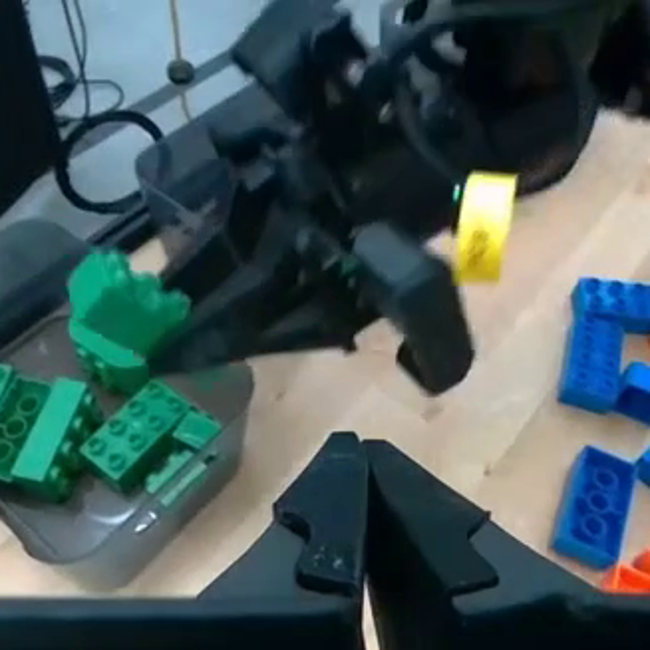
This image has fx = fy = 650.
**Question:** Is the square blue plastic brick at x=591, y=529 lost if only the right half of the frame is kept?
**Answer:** no

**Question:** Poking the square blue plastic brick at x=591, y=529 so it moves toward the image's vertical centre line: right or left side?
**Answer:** right

